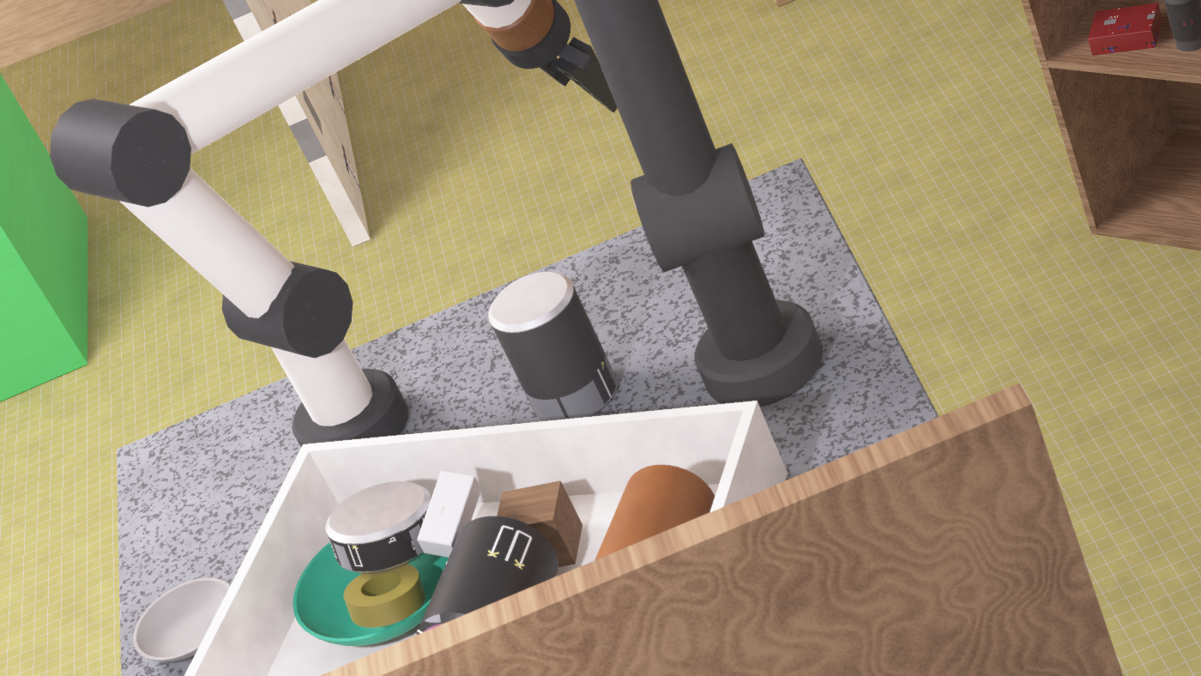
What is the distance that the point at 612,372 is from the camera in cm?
196.2

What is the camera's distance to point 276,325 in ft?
6.323

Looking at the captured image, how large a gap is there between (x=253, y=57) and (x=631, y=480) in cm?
45.4

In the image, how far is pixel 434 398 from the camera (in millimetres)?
2054

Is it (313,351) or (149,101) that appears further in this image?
(313,351)

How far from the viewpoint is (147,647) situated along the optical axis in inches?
75.11

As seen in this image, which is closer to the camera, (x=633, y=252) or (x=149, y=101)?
(x=149, y=101)

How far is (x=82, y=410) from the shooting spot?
13.212 ft

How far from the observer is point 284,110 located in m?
3.954

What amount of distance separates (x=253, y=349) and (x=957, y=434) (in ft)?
9.324

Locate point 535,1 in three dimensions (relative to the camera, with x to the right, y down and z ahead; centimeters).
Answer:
(-5.5, -28.8, 202.2)

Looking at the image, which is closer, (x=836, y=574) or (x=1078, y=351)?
(x=836, y=574)

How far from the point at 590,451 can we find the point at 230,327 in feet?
1.140

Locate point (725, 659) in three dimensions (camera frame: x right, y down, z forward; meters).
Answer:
(0.069, 0.177, 1.301)

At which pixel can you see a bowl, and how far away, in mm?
(179, 620), 1932 mm

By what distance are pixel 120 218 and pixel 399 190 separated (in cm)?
63.4

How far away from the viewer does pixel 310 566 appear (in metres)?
1.871

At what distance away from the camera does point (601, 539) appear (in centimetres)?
182.1
